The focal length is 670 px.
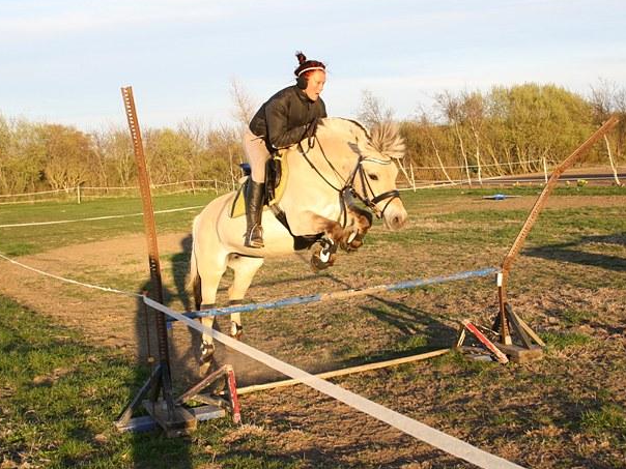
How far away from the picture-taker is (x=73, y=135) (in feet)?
208

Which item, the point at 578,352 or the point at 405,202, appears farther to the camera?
the point at 405,202

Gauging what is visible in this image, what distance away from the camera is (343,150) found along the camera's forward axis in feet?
21.3

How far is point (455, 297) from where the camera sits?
34.1ft

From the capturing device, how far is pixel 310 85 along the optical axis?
6662 millimetres

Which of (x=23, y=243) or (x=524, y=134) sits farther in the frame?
(x=524, y=134)

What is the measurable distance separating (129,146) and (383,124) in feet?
198

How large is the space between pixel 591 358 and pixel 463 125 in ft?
152

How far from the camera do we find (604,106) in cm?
5683

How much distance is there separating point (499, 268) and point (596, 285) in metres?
3.83

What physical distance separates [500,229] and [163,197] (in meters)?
39.8

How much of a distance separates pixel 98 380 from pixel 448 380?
11.8 ft

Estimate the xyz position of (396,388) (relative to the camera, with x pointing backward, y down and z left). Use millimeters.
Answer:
(-6406, 1472, -795)

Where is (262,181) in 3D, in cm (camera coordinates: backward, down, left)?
(-681, -53, 51)

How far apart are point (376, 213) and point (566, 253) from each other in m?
8.99

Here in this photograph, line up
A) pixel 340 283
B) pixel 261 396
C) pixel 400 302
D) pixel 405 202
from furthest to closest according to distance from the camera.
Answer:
pixel 405 202 → pixel 340 283 → pixel 400 302 → pixel 261 396

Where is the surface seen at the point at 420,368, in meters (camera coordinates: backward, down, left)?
(-6.99, 1.39, -1.12)

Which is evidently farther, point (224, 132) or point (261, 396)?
point (224, 132)

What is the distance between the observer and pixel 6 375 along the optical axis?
745 centimetres

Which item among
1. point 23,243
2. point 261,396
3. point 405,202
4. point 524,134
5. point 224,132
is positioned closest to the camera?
point 261,396

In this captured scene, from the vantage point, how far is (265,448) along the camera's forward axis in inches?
202

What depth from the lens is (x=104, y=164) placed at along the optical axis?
204 ft

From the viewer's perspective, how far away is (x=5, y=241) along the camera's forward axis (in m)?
24.7
